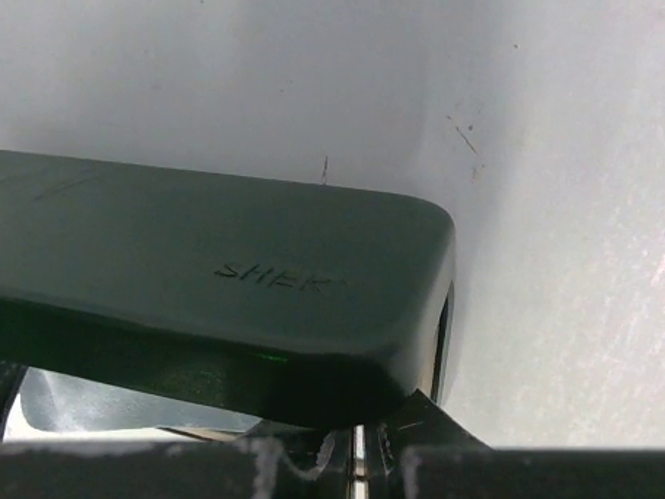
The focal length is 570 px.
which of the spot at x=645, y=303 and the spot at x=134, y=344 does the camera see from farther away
Farther: the spot at x=645, y=303
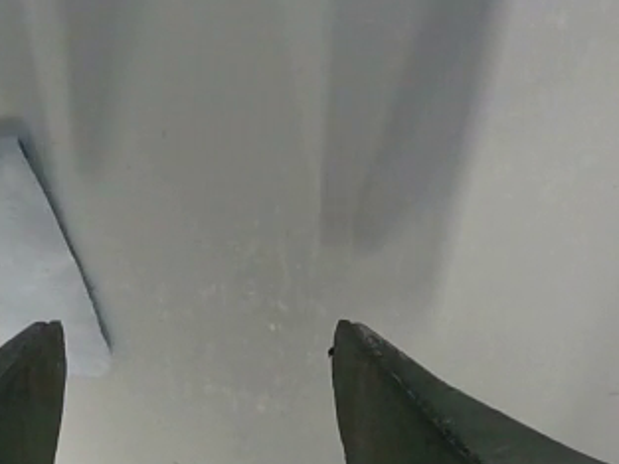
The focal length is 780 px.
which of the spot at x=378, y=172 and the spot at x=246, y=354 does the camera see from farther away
Farther: the spot at x=246, y=354
